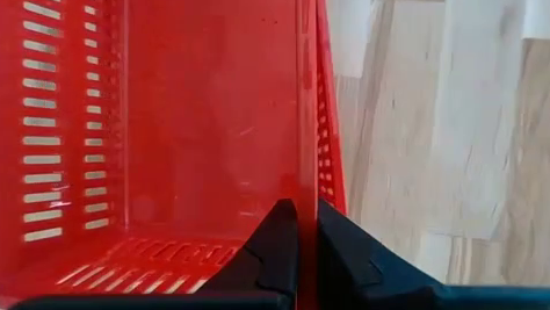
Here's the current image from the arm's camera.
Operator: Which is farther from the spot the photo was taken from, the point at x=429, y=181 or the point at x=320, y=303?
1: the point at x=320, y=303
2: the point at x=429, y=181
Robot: 2
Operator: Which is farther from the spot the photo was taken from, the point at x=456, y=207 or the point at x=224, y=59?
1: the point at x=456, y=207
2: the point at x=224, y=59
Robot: 1
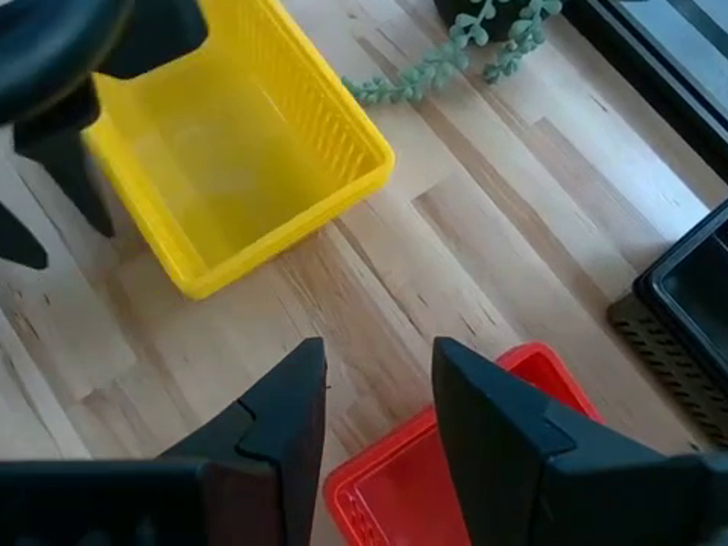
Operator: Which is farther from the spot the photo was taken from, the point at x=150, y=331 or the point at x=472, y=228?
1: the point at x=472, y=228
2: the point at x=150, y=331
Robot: 1
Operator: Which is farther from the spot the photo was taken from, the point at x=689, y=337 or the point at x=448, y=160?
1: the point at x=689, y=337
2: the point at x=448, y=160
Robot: 2
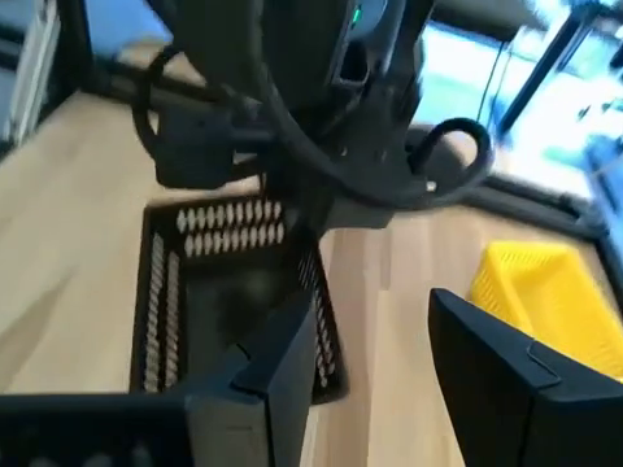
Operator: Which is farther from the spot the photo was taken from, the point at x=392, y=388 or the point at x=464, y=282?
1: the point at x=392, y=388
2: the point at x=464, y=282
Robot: 2
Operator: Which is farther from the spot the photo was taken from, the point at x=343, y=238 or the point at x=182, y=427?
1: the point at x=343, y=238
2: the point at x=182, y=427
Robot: 1
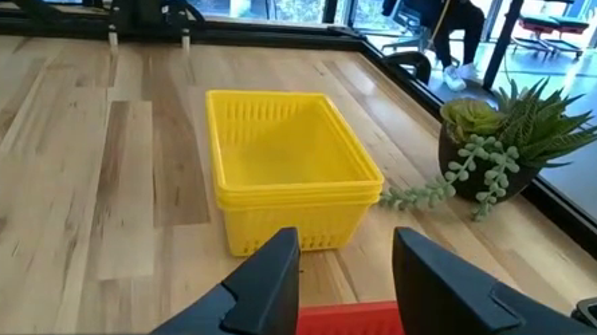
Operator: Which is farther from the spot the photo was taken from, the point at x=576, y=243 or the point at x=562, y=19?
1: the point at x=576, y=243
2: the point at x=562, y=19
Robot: 2
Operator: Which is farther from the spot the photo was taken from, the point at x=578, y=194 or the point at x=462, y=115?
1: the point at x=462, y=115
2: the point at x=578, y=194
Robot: 2
